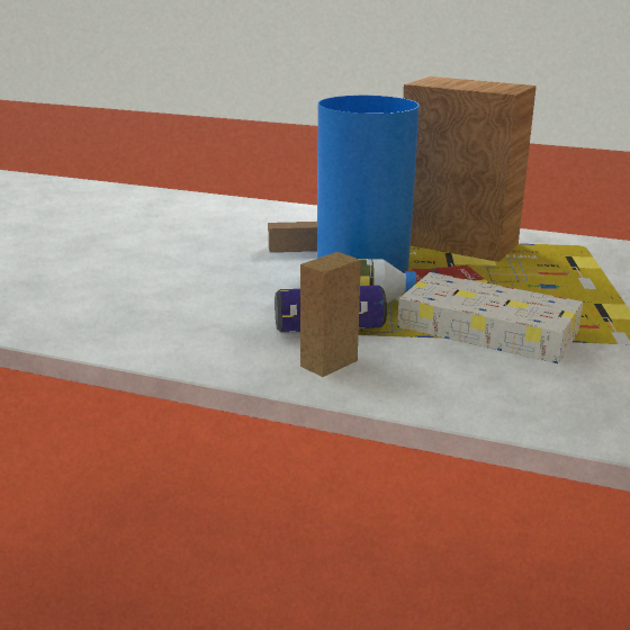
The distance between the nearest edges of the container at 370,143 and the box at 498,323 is 0.078 meters.
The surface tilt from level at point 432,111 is 90 degrees.
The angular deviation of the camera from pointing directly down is 66 degrees.
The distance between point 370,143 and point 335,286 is 0.284 meters.
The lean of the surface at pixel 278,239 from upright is 0 degrees.
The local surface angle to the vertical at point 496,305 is 90 degrees.
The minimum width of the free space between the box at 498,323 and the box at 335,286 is 0.104 meters.
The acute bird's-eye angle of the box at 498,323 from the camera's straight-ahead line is 62 degrees.
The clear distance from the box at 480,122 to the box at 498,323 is 0.190 meters.
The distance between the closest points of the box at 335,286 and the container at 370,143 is 0.214 meters.
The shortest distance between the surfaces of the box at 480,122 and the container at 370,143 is 0.056 meters.
